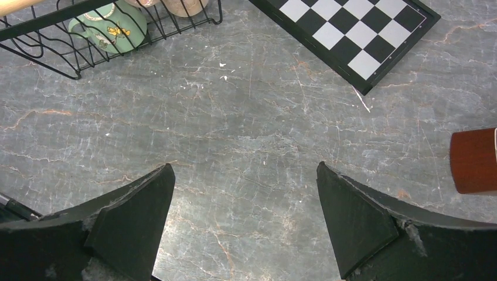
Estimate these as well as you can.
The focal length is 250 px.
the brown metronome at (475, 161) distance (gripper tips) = 364 mm.
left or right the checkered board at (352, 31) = Right.
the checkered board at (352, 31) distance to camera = 391 mm.
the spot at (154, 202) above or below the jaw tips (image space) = Below.
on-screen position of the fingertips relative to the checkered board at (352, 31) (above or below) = Below.
